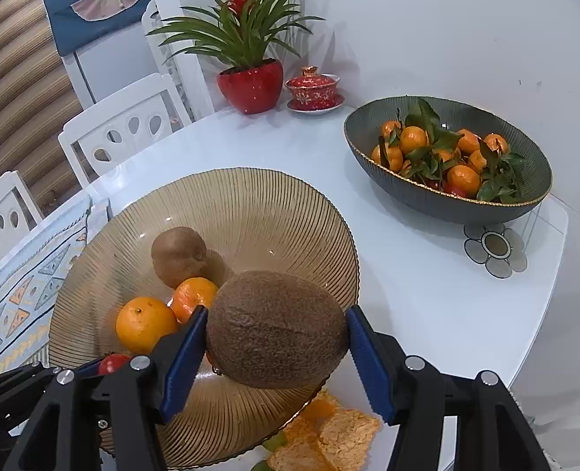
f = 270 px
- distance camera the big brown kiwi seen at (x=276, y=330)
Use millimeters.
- 94 millimeters
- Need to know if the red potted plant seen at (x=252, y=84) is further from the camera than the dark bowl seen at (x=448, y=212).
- Yes
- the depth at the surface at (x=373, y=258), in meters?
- 0.254 meters
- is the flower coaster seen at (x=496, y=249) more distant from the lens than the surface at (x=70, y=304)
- Yes
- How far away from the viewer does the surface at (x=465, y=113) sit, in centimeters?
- 32.5 centimeters
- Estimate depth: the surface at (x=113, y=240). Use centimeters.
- 25.0 centimeters
